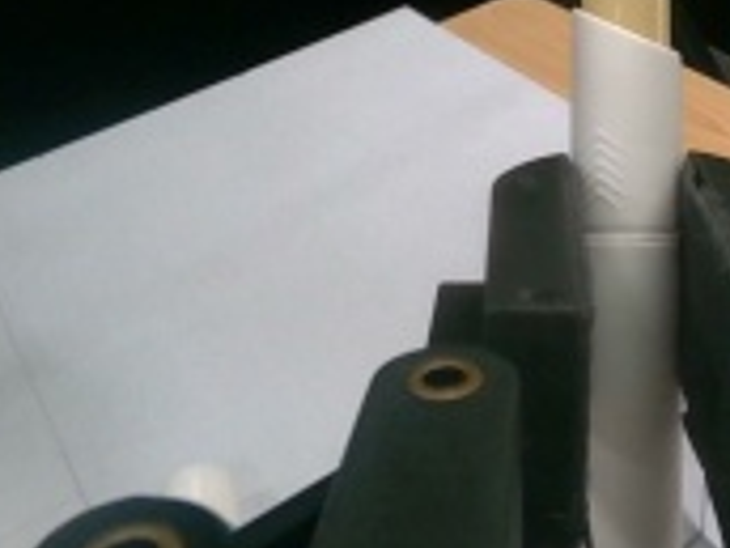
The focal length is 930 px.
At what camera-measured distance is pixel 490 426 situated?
6.5 cm

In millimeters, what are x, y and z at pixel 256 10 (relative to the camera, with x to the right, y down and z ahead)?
(-118, -296, 1050)

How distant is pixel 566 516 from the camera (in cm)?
7.7

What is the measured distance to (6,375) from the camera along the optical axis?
1.418 feet

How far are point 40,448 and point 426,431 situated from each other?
0.358 metres

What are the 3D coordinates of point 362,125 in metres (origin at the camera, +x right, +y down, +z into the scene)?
(0.000, -0.085, 0.528)

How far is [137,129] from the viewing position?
566mm

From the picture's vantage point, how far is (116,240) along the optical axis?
1.606 feet

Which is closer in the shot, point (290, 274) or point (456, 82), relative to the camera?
point (290, 274)

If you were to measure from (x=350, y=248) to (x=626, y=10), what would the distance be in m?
0.361

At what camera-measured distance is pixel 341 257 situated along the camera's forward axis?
0.446 meters

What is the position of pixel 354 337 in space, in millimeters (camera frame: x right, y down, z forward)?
(-3, 26, 404)

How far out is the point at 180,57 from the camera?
3.339 ft

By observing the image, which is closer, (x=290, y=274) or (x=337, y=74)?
(x=290, y=274)

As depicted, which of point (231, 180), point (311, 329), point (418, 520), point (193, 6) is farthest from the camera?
point (193, 6)

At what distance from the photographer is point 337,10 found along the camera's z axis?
1.120 m

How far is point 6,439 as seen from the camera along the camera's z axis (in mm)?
404

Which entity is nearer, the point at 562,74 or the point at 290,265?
the point at 290,265

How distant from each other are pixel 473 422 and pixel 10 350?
1.347 feet

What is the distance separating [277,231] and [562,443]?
400mm

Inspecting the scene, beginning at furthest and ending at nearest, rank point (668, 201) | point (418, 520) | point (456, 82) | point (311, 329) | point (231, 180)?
point (456, 82) → point (231, 180) → point (311, 329) → point (668, 201) → point (418, 520)

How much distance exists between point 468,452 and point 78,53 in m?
0.956

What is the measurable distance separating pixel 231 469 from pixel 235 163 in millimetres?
205
